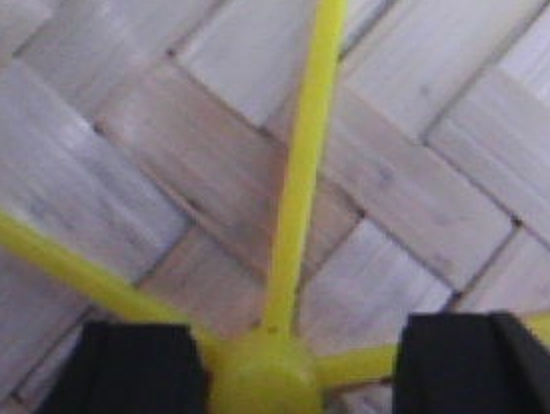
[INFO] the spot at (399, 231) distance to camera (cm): 13.6
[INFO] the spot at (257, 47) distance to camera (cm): 13.6
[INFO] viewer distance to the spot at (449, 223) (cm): 13.7
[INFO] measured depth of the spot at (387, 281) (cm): 13.5
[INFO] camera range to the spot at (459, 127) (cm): 13.8
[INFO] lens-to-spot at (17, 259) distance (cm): 13.6
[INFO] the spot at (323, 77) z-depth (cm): 13.6
